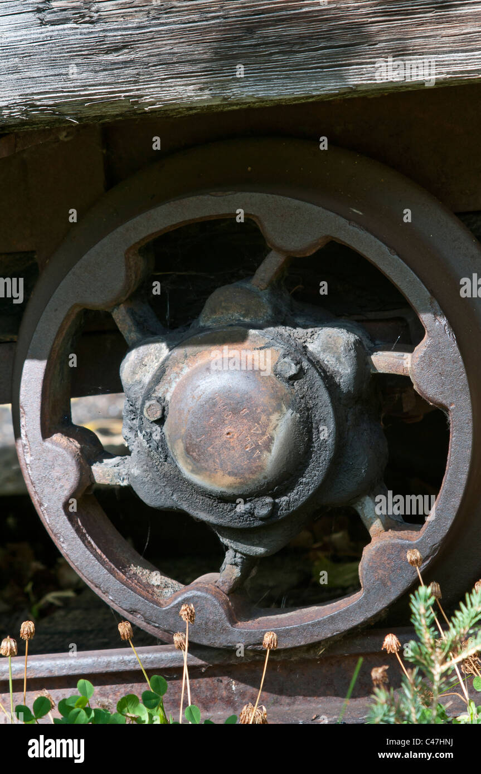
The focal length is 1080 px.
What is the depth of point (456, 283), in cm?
78.9
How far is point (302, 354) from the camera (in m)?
0.795
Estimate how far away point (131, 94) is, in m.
0.690
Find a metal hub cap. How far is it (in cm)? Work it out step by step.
Pixel: (234, 420)
Edge pixels: (224, 344), (244, 494)
Apparent size = √((244 − 224)² + (494 − 344)²) = 151 px
Actual size ≈ 11.0 cm
Depth = focal length × actual size / apparent size = 1080 × 11.0 / 151 = 78.7 cm
